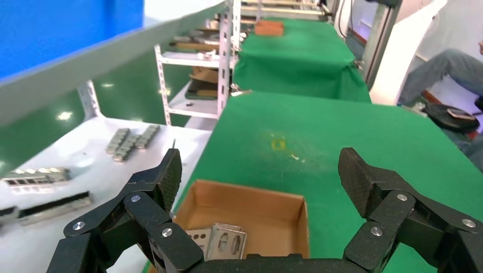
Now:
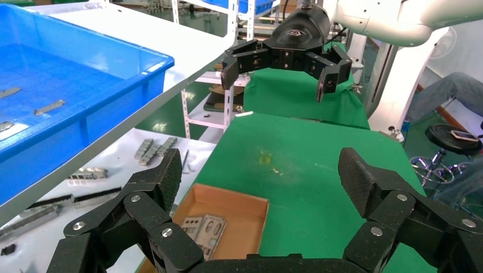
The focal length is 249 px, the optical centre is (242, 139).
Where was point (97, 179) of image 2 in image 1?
[55, 183]
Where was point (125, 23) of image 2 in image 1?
out of view
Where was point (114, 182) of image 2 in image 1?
[80, 186]
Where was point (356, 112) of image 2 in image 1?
[358, 91]
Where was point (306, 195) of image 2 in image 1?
[342, 186]
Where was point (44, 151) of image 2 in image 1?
out of view
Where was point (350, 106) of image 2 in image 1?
[352, 85]
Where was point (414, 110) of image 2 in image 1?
[407, 90]
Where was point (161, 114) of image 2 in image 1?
[136, 106]
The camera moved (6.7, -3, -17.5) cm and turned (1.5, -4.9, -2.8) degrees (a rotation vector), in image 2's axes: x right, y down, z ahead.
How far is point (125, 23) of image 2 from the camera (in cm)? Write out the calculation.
In image 1: out of view, so can't triangulate
Depth by eye ≈ 75.9 cm
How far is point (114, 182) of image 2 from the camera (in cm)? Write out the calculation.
In image 1: (80, 186)
Lens distortion: small
With the camera's turn undone = (80, 186) rotated by (-1.5, 4.9, 2.8) degrees = (106, 183)
Disparity in x = 106 − 114 = -8 px, too small to triangulate
Depth by eye ≈ 79.9 cm
